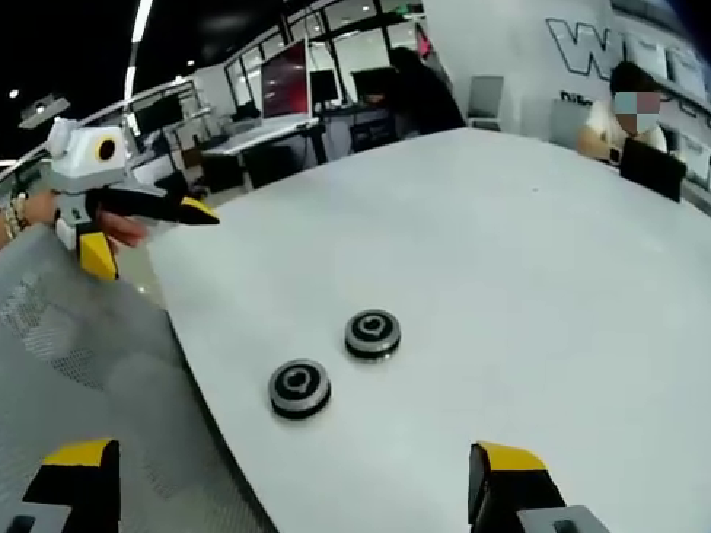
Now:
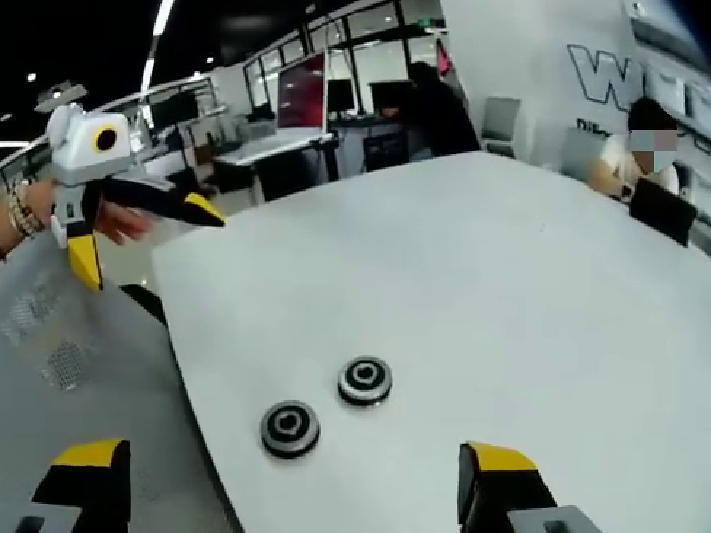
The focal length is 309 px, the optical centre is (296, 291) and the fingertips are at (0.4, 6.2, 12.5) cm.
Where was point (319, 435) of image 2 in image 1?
[329, 391]
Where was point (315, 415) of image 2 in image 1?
[324, 371]
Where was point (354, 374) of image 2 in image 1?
[361, 327]
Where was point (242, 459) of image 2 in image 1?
[251, 424]
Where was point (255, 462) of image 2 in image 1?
[265, 426]
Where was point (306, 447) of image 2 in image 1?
[317, 405]
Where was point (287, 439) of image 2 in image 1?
[297, 397]
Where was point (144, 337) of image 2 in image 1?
[146, 323]
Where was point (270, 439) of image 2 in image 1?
[279, 398]
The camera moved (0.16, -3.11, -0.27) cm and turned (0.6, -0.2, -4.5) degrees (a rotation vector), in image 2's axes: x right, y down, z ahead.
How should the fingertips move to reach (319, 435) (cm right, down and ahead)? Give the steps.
In image 1: (329, 391)
Lens distortion: too large to triangulate
Estimated depth ≈ 20.6 cm
Right of the camera ≈ 1.6 cm
Down from the camera ≈ 10.4 cm
Offset = (right, down, depth) - fingertips = (1.6, 10.4, 20.6) - (0.4, 6.2, 12.5) = (1.2, 4.2, 8.1) cm
Between the fingers? no
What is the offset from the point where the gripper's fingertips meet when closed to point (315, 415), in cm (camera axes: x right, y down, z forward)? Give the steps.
In image 1: (324, 371)
Lens distortion: too large to triangulate
Estimated depth ≈ 21.0 cm
Right of the camera ≈ 1.4 cm
Down from the camera ≈ 9.0 cm
Offset = (right, down, depth) - fingertips = (1.4, 9.0, 21.0) - (0.4, 6.2, 12.5) = (1.0, 2.8, 8.5) cm
Between the fingers? no
